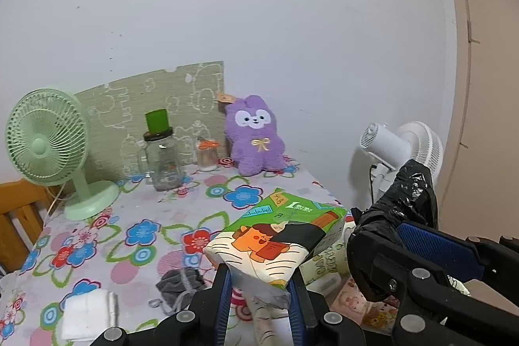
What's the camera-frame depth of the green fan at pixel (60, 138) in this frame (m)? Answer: approx. 0.339 m
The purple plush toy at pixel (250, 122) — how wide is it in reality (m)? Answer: approx. 0.116 m
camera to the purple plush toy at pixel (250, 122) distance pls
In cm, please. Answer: approx. 57.0 cm
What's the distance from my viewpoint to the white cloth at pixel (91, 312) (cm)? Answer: approx. 24.5 cm
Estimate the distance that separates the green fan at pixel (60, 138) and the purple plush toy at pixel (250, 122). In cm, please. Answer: approx. 43.7 cm
